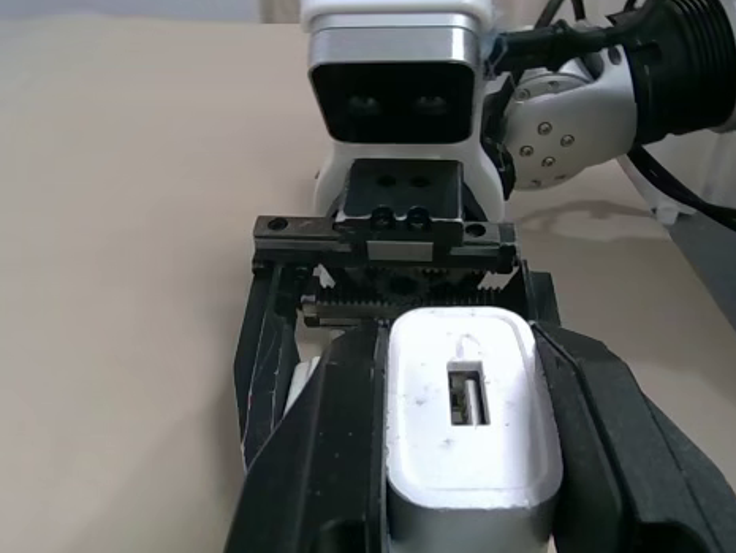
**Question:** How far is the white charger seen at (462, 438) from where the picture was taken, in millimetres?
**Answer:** ~77 mm

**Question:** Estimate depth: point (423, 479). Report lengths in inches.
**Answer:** ~2.9 in

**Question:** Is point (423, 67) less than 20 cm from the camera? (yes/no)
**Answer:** yes

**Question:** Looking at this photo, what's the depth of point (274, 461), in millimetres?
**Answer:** ~68 mm

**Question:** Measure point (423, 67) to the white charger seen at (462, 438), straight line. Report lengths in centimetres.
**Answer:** ~10.2 cm

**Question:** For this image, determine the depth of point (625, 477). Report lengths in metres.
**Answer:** ~0.062 m

